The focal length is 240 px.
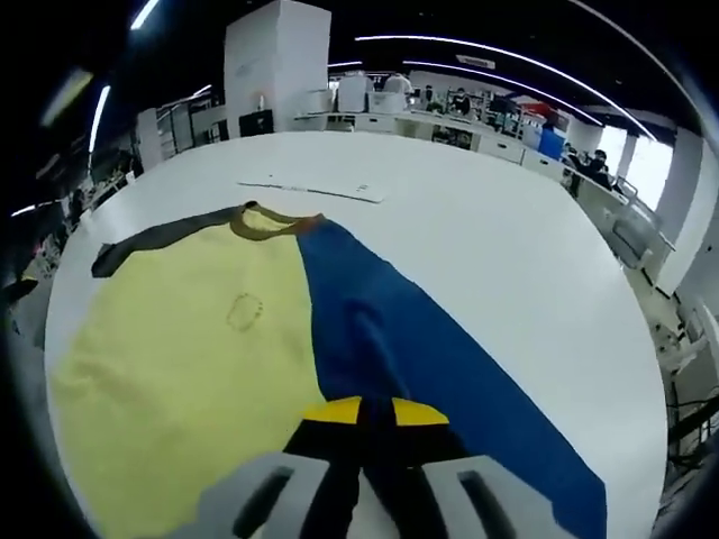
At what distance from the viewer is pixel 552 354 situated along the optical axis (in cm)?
14.9

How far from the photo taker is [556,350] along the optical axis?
15.1 cm

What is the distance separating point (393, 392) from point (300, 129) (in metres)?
3.034

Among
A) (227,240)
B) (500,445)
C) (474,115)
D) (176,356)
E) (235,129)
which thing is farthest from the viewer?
(474,115)

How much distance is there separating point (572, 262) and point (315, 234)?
0.345 meters

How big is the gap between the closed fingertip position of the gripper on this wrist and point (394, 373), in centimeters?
0.9

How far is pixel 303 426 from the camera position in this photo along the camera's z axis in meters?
0.079

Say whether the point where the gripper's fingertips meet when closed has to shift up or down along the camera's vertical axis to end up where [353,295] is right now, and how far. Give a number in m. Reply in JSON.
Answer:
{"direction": "up", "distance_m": 0.050}

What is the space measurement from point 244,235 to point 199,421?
20.4cm

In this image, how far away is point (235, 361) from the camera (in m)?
0.138

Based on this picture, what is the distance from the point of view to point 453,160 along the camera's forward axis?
537 mm

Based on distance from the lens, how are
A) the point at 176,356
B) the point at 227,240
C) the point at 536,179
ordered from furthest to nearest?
the point at 536,179, the point at 227,240, the point at 176,356

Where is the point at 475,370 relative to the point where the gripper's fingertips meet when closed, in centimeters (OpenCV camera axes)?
(5.9, -0.1, 1.3)

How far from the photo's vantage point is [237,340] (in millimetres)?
149

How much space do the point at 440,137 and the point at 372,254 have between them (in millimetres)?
4740

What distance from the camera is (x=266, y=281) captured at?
0.191m

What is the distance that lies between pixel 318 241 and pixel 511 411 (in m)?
0.222

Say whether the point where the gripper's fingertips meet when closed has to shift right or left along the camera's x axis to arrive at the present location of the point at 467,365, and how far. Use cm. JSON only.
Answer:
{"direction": "right", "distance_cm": 5.4}

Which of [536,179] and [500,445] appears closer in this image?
[500,445]

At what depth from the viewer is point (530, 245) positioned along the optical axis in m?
0.263

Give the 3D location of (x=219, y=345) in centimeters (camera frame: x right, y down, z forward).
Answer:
(-11.0, 4.1, 14.5)

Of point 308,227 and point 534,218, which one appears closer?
point 308,227

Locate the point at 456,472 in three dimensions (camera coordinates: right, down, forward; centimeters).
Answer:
(2.6, 5.5, 5.2)

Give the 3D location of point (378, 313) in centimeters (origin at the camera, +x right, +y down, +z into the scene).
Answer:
(0.5, 1.8, 16.7)

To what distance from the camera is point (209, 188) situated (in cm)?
39.8

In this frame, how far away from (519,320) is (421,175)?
1.116ft

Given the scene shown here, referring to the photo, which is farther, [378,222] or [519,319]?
[378,222]
